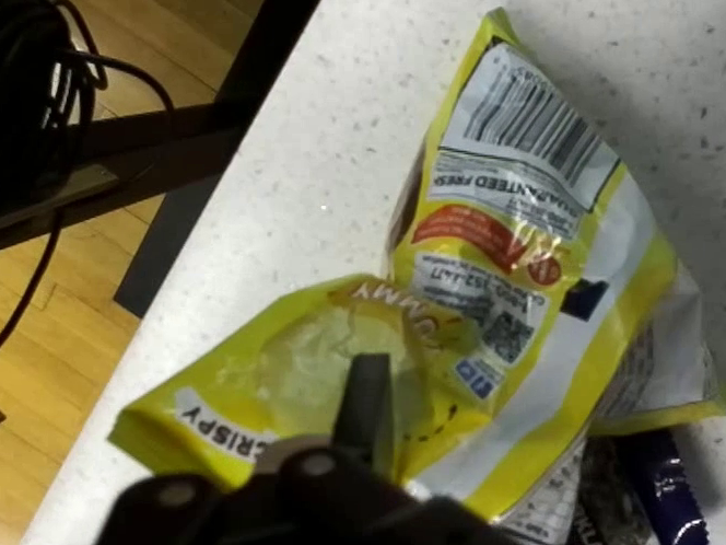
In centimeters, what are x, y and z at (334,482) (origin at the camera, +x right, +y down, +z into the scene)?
(-0.4, 2.8, 10.8)

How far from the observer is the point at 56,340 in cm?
135.2

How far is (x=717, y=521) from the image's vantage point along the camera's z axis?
0.780 feet

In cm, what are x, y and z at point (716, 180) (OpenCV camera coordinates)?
(9.7, -2.6, 21.1)

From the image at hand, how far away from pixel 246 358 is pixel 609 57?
0.408 feet

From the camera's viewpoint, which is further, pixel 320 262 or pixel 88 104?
pixel 88 104

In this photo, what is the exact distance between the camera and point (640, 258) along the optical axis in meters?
0.17

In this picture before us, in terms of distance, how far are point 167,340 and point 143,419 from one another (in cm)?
10.5

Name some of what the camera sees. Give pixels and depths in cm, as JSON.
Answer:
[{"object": "dark wrapped packet", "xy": [667, 493], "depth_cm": 22.3}]

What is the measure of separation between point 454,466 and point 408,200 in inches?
2.73

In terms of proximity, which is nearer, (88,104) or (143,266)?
(88,104)

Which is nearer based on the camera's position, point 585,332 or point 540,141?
point 585,332

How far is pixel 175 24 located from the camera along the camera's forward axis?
115.5cm

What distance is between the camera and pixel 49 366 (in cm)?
137.0

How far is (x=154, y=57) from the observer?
117.7 cm

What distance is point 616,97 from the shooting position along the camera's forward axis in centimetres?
21.3

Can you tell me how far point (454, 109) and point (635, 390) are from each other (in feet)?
0.27

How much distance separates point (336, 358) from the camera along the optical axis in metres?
0.17
